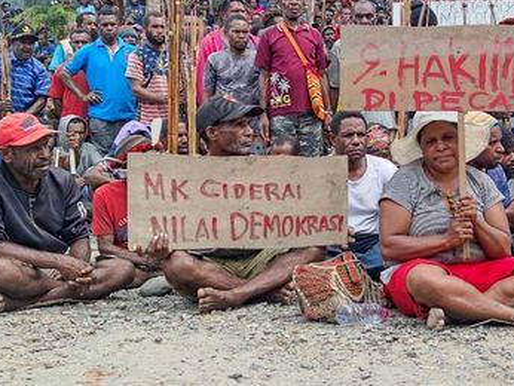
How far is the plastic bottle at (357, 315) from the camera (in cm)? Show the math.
Edge pixels: (334, 314), (387, 314)
Physical span ≈ 26.1 cm
Apparent span = 387 - 334 = 53 px
Focal length ≈ 970 px
Depth = focal length × physical span / apparent span = 970 × 26.1 / 53 = 477.7 cm
